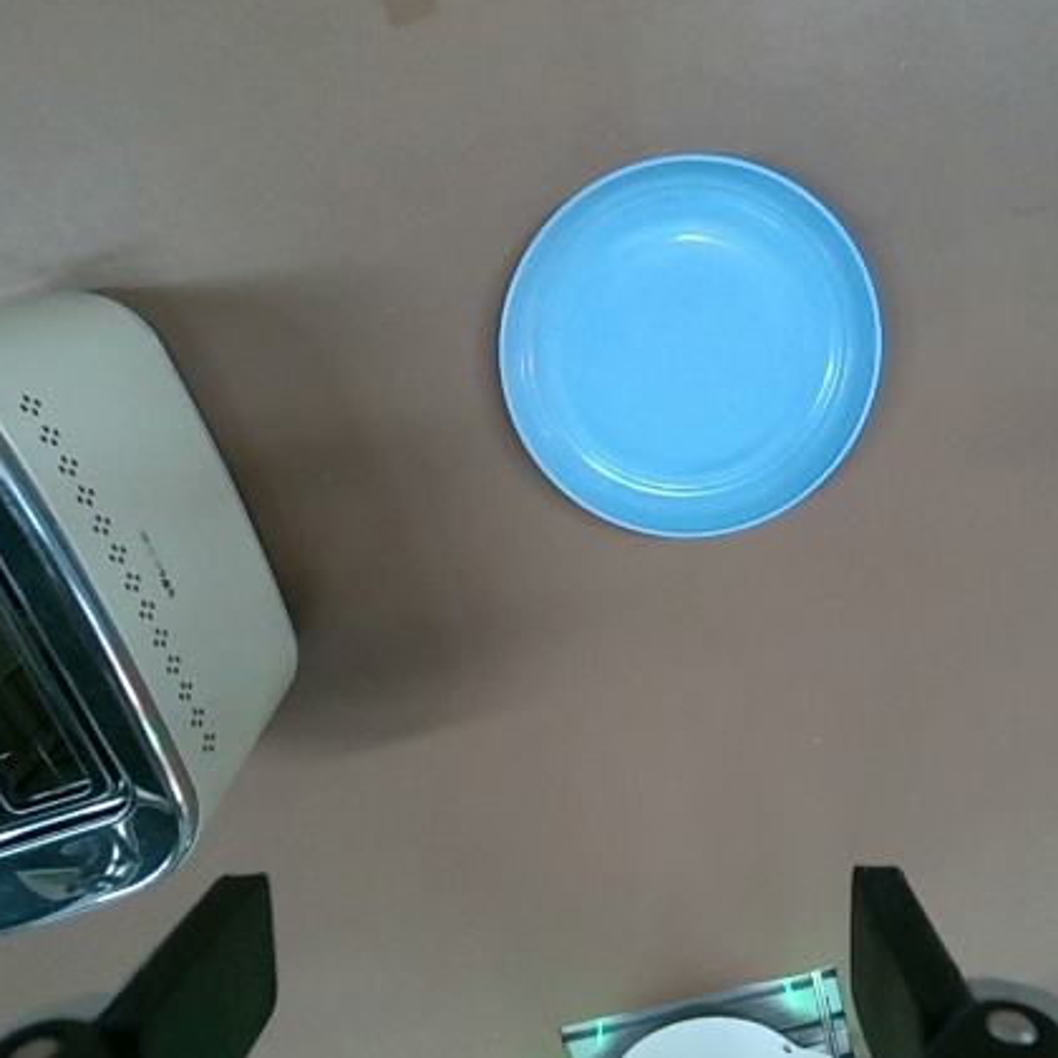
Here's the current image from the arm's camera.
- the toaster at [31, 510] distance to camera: 14.1 inches
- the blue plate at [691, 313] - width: 7.8 inches
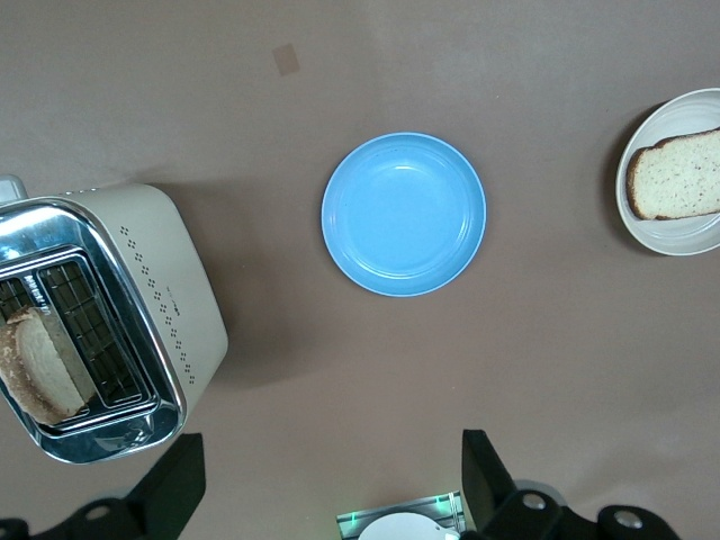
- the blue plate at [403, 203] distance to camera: 21.0 inches
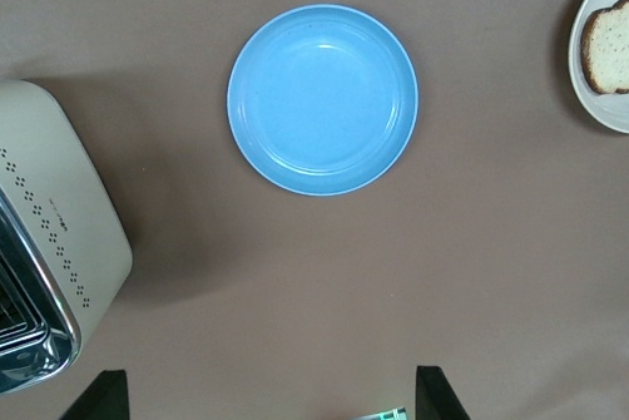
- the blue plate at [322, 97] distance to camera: 20.4 inches
